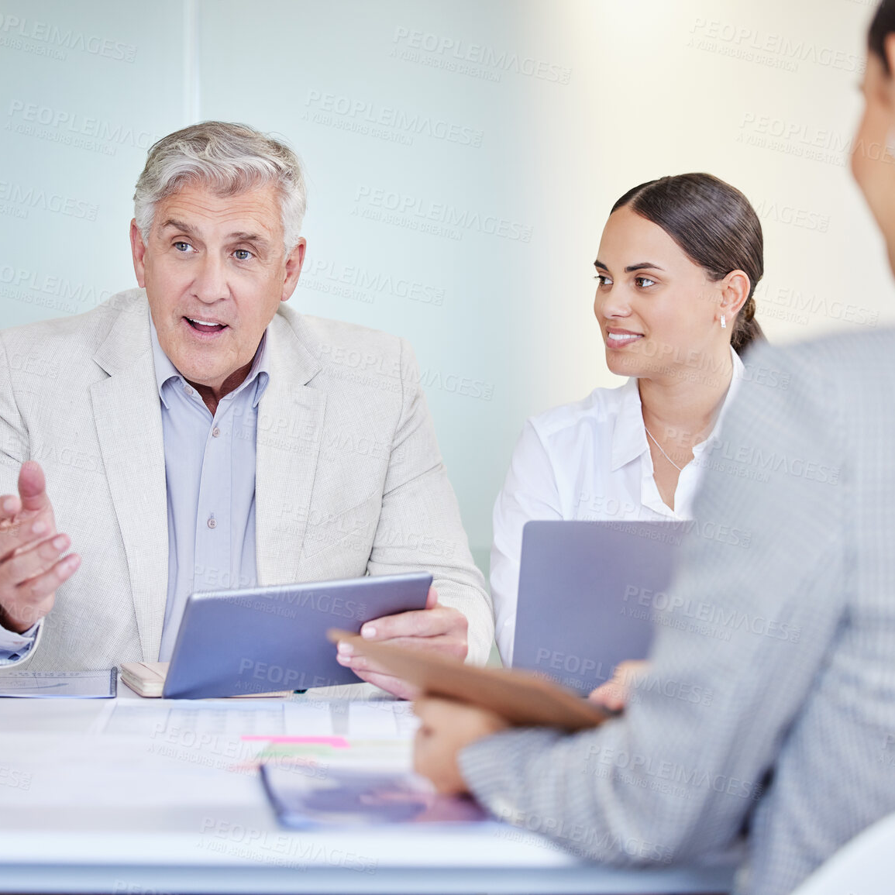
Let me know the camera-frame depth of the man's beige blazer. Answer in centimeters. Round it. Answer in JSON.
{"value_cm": 182}

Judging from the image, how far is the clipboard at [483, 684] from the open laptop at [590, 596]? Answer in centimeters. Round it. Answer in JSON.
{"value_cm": 34}

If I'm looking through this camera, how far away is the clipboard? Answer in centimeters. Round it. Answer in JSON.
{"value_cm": 116}

